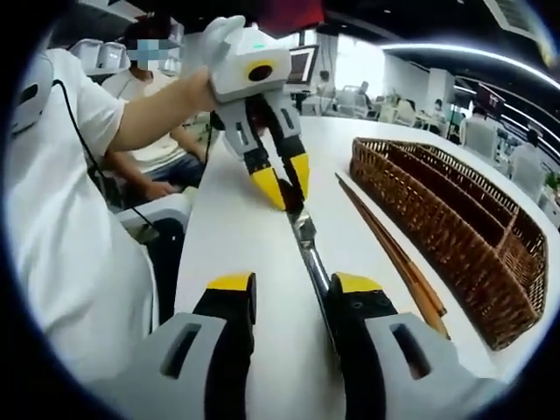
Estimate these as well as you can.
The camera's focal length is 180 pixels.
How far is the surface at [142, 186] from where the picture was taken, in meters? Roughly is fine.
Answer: It's about 0.51 m away.
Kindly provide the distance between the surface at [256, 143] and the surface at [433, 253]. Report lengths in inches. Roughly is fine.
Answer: About 8 in, straight-line.
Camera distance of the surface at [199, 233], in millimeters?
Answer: Roughly 159 mm.
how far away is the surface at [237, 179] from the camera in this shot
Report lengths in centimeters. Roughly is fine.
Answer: 25 cm from the camera.
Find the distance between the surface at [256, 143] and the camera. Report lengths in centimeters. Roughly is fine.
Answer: It's roughly 17 cm from the lens.
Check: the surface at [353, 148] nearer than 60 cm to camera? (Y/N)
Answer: Y.
